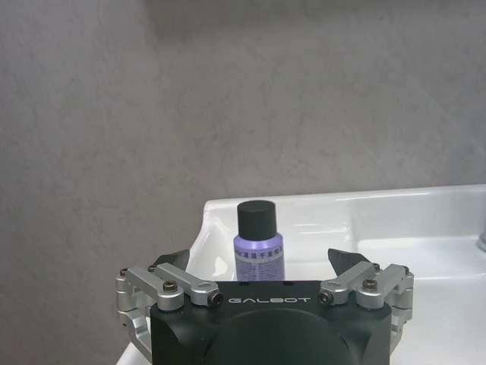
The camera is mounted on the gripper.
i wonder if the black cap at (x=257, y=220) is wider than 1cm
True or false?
true

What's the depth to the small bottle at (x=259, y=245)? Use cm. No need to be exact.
24cm

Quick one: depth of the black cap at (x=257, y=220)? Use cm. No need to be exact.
24cm

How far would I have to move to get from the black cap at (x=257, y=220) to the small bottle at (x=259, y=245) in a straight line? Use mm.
20mm

